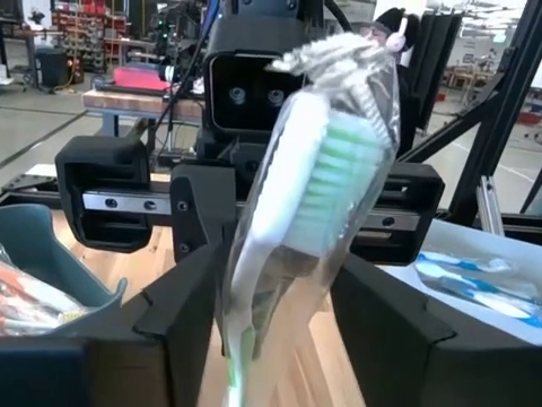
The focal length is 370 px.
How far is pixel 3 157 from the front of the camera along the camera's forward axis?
2.937 m

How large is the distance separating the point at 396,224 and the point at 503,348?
14.5cm

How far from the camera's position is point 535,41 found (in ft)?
1.757

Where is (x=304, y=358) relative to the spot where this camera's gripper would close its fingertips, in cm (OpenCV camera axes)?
(3.0, 12.9, 24.3)

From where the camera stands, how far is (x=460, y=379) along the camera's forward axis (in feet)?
0.178

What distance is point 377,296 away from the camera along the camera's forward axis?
7.6cm

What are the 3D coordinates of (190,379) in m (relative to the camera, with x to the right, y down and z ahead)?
(-0.016, 0.035, 0.072)

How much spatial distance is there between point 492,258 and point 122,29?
17.641 ft

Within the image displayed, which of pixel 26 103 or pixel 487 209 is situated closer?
pixel 487 209

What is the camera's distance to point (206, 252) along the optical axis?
0.098 meters

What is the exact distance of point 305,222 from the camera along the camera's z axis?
8.8 centimetres

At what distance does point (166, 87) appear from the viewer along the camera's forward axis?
1603mm

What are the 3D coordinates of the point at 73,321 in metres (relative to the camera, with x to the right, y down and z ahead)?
(-0.138, 0.083, 0.244)

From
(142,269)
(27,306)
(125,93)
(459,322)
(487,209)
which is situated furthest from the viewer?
(125,93)

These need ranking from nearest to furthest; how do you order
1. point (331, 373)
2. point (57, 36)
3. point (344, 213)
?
1. point (344, 213)
2. point (331, 373)
3. point (57, 36)

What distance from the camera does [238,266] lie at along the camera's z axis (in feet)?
0.307

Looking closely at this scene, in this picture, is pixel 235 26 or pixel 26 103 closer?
pixel 235 26

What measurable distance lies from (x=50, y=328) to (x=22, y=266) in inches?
4.99

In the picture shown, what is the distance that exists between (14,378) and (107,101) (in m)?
1.626

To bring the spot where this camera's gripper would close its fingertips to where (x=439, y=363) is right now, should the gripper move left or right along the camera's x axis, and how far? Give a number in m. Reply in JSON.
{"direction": "right", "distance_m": 0.025}

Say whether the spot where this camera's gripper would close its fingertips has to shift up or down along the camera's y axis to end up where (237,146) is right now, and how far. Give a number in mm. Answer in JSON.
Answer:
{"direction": "up", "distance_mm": 49}

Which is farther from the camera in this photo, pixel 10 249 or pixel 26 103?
pixel 26 103

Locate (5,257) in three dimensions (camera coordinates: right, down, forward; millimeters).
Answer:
(-245, 49, 315)

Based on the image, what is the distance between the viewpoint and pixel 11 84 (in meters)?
5.032

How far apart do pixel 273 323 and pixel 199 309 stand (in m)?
0.031

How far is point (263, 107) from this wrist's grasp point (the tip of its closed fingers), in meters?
0.097

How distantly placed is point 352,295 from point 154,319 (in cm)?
4.8
